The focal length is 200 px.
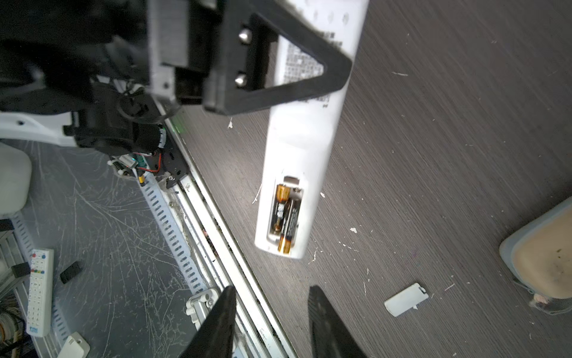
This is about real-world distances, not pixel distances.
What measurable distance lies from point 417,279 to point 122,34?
0.436 meters

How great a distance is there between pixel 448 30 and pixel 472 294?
36.8 cm

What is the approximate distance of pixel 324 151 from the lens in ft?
0.462

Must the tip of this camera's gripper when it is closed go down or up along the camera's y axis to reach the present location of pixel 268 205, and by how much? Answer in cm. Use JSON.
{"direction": "up", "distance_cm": 3.1}

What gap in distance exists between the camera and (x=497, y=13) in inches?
11.26

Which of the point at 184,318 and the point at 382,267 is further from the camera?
the point at 184,318

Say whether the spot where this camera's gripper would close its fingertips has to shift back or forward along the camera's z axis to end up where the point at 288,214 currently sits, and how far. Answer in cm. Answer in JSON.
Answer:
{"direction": "forward", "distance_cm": 6.7}

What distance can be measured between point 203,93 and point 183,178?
31.3cm

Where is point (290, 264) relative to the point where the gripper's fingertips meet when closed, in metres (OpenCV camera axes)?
(0.032, 0.088, 0.261)

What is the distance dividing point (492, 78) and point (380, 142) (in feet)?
0.546

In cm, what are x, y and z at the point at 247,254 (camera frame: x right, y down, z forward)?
(-4.9, 12.7, 37.3)

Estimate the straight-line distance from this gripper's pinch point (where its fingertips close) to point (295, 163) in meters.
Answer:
0.084

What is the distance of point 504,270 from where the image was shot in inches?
11.22

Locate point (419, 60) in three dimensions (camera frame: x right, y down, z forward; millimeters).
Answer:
(226, -173, 308)

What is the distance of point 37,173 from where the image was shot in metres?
0.489

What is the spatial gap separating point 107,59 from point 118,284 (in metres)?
0.472

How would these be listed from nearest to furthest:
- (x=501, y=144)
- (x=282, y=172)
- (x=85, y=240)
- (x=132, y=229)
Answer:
(x=282, y=172) < (x=501, y=144) < (x=132, y=229) < (x=85, y=240)

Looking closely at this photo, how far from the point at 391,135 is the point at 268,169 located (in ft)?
0.850

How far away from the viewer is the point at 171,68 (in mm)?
102

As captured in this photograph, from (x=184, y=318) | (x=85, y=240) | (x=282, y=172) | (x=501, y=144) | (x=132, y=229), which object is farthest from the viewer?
(x=85, y=240)

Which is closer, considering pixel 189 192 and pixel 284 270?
pixel 284 270

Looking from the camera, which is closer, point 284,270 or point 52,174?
point 284,270

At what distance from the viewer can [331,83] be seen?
119mm

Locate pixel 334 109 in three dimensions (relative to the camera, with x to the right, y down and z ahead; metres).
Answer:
(0.040, -0.043, 0.130)

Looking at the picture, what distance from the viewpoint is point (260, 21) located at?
112 millimetres

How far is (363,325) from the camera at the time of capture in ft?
1.073

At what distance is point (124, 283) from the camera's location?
43.1 centimetres
